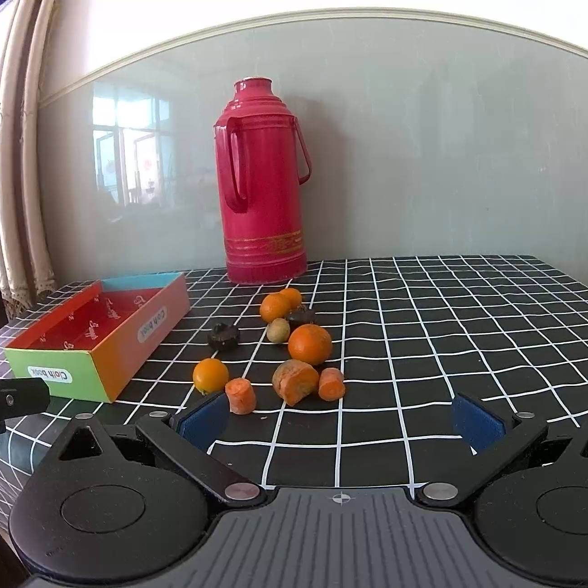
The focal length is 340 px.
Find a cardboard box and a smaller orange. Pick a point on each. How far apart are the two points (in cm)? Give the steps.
Cardboard box: pixel (92, 331), depth ~ 39.5 cm
Smaller orange: pixel (275, 305), depth ~ 39.3 cm
Gap across the image ~ 28.7 cm
Depth gap = 39.5 - 39.3 = 0.2 cm
Distance = sqrt(gap across the image**2 + depth gap**2) = sqrt(28.7**2 + 0.2**2) = 28.7 cm
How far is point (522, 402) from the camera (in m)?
0.242
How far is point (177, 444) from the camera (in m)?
0.071
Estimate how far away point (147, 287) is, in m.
0.450
